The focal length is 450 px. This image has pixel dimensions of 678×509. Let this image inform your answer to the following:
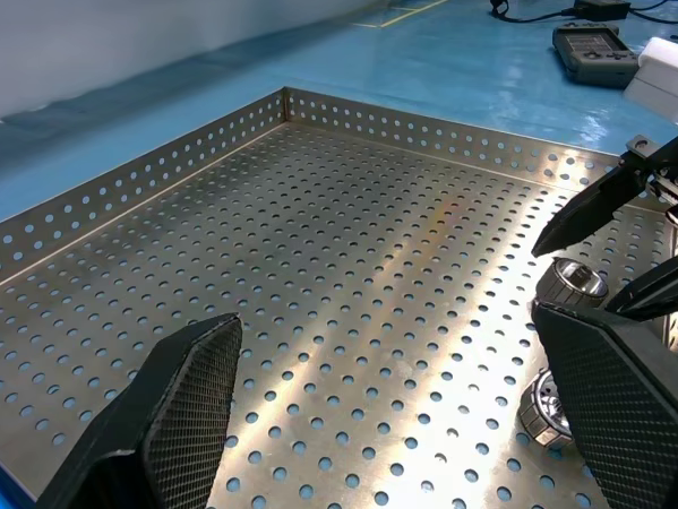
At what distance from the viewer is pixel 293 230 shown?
35.3cm

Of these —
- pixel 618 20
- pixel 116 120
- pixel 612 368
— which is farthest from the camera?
pixel 618 20

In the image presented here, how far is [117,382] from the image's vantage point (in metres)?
0.244

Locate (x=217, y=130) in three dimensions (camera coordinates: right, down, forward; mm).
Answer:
(-120, -123, 443)

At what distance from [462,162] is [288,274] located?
231mm

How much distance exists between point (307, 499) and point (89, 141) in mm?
475

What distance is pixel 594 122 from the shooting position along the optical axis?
1.702ft

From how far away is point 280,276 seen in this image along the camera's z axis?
310mm

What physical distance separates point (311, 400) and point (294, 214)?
178 millimetres

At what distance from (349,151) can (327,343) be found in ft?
0.852

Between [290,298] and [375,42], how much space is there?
2.218ft

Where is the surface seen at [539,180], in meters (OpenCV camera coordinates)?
(0.184, -0.068, 0.405)

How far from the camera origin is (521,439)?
0.699ft

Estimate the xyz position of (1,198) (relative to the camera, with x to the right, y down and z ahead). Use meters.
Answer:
(-0.316, -0.053, 0.415)

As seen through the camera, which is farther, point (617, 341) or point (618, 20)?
point (618, 20)

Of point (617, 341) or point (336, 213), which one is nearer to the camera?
point (617, 341)

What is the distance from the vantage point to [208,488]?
0.080 metres

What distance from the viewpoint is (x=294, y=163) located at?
17.41 inches

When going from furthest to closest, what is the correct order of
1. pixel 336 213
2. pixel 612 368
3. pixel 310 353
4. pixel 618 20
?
1. pixel 618 20
2. pixel 336 213
3. pixel 310 353
4. pixel 612 368

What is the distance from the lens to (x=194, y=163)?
428 mm

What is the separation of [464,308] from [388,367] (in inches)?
2.69

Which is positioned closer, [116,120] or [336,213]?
[336,213]

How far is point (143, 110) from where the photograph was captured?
0.578 m
